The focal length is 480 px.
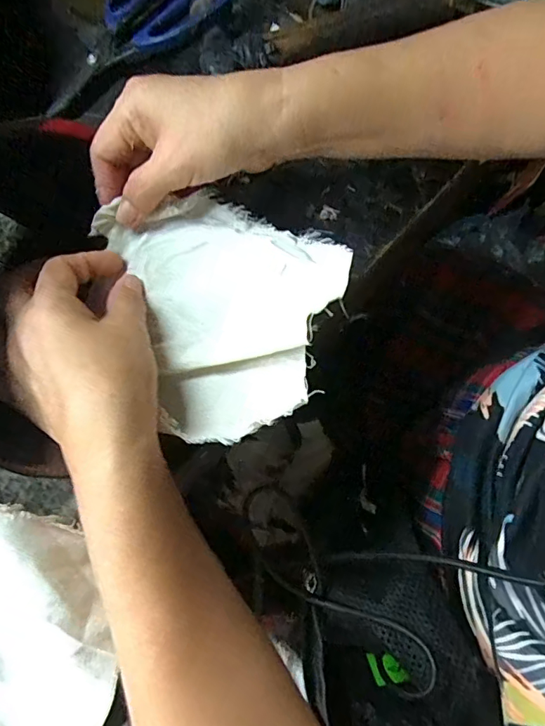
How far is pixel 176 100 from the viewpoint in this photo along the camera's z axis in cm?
25.2

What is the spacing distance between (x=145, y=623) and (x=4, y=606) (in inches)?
4.13

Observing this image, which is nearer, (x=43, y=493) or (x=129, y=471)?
(x=129, y=471)

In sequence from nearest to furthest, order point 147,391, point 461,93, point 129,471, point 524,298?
point 129,471 < point 147,391 < point 461,93 < point 524,298

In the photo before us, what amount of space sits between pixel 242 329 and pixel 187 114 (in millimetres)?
115

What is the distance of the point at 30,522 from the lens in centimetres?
22.6

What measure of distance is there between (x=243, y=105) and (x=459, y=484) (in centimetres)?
26.4

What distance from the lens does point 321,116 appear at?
0.26 m

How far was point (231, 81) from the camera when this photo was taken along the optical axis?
0.818ft

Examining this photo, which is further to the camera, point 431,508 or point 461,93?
point 431,508

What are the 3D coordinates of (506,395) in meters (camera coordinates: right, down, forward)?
(0.163, 0.023, 0.334)

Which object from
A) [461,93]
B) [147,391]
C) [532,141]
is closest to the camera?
[147,391]

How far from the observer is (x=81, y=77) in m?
0.37

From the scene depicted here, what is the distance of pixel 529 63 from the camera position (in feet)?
0.81

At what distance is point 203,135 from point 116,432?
157 millimetres

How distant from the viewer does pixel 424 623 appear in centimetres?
30.8

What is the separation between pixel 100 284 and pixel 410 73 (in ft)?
0.68

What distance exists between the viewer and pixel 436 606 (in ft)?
1.03

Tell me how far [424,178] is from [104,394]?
10.07 inches

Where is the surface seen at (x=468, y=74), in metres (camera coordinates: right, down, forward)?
(0.101, -0.149, 0.247)

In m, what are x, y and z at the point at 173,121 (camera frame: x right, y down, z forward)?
(-0.052, -0.127, 0.253)

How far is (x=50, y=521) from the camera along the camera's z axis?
0.23m

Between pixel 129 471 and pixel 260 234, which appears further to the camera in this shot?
pixel 260 234
